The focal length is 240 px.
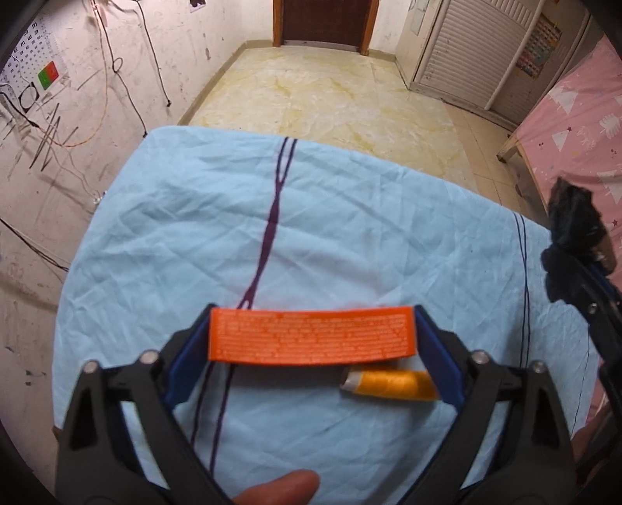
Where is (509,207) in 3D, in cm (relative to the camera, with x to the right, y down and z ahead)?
(125.2, -24.2, 115.3)

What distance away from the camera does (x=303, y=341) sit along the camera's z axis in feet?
0.307

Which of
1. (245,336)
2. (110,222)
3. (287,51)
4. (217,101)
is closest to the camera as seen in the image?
(245,336)

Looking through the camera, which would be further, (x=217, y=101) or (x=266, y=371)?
(x=217, y=101)

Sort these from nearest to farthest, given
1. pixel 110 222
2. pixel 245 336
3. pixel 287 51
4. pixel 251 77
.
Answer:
pixel 245 336
pixel 110 222
pixel 251 77
pixel 287 51

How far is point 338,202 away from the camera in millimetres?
145

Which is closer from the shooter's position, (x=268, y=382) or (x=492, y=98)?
(x=268, y=382)

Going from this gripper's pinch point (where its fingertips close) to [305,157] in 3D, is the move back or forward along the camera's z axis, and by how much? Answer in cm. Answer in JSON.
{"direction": "forward", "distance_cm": 2.6}

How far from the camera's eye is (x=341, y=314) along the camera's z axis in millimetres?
99

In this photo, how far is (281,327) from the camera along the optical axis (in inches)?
3.75

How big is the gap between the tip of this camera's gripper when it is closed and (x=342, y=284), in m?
0.021

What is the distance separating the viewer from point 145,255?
0.121 m

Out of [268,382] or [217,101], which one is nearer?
[268,382]

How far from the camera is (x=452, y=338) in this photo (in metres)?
0.080

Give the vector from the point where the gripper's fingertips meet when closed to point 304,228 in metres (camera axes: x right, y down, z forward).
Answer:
(-0.005, -0.044, 0.005)

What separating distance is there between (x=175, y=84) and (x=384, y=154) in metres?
1.224

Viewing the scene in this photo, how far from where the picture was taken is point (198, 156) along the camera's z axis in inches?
5.93

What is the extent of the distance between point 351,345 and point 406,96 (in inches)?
75.62

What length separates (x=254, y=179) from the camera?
146 mm

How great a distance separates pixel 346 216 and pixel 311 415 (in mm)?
114

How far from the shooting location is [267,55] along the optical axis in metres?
1.593

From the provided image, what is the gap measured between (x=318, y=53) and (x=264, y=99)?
0.945 meters

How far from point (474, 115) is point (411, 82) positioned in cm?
65.8

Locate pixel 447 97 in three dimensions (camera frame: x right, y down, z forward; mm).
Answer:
(1092, -1216, 1472)

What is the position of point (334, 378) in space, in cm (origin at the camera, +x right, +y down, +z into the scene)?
(1.0, 6.7, 10.7)

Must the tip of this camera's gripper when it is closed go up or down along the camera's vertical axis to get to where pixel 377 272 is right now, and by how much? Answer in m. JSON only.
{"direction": "up", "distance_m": 0.020}

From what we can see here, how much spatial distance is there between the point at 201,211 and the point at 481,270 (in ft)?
0.615
